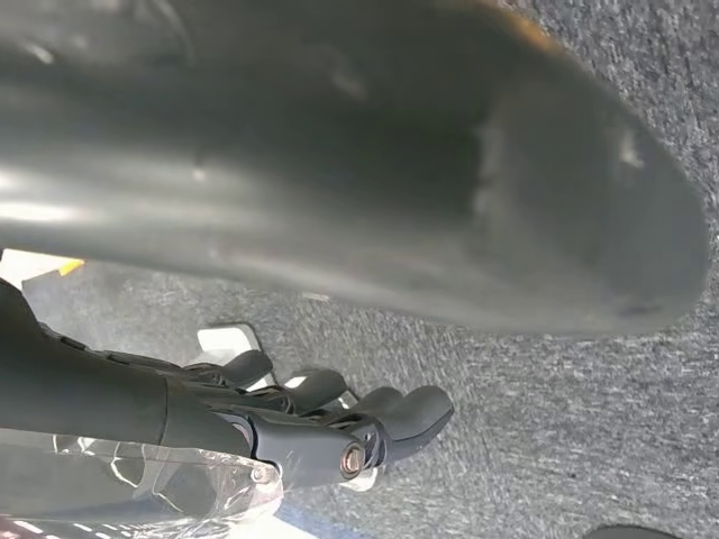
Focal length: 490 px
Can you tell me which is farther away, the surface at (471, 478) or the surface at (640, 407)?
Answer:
The surface at (471, 478)
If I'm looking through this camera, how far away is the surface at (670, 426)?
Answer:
~68.0 cm
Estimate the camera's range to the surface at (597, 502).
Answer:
~80.7 cm
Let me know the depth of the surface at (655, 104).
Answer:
~54.9 cm
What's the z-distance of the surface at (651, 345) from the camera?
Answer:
~65.4 cm
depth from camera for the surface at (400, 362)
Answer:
~98.1 cm
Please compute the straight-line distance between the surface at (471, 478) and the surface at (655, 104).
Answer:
~74.6 cm
